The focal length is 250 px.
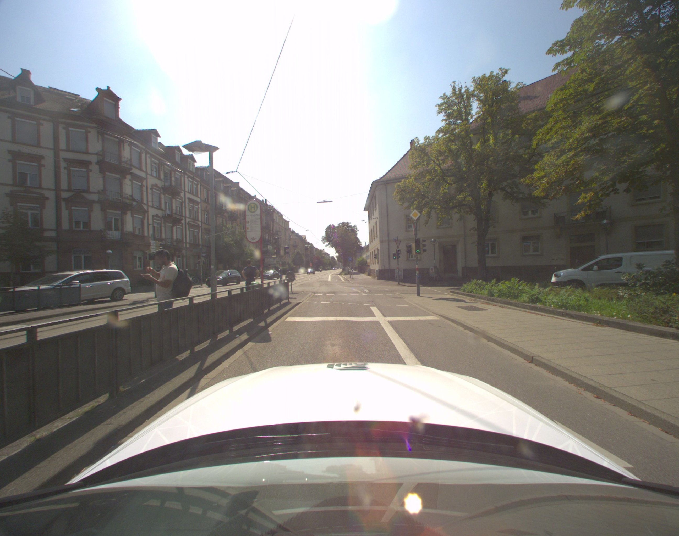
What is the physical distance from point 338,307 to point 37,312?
11284mm

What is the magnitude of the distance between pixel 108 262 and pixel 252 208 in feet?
73.7

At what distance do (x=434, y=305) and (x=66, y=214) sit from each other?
106ft

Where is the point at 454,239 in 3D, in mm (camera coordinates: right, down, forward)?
(10429, -2519, 24129)

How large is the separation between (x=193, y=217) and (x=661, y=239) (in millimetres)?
47808

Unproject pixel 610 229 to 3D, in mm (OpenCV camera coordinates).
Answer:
(18205, -2502, 17383)

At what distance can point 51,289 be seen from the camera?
34.2 feet

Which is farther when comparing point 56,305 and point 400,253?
point 400,253

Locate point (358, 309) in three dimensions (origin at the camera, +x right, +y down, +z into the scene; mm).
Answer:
(530, 1591, 9451)

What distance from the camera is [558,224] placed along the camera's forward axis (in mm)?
19657

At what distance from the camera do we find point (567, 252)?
63.6ft

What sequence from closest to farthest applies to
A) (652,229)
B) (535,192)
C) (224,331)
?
(224,331) < (535,192) < (652,229)

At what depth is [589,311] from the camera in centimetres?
622

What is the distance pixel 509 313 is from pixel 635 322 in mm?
2654

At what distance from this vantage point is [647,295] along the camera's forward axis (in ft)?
17.9

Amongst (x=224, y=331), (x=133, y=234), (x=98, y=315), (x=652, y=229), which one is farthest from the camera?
(x=133, y=234)

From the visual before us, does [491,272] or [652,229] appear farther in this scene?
[491,272]

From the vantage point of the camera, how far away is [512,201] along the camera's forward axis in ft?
70.8

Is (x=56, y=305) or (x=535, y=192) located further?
(x=56, y=305)

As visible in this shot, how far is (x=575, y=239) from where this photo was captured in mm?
19267

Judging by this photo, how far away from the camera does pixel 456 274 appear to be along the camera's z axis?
24.7 meters

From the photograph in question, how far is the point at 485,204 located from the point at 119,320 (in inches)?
883

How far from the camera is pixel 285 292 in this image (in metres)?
10.8
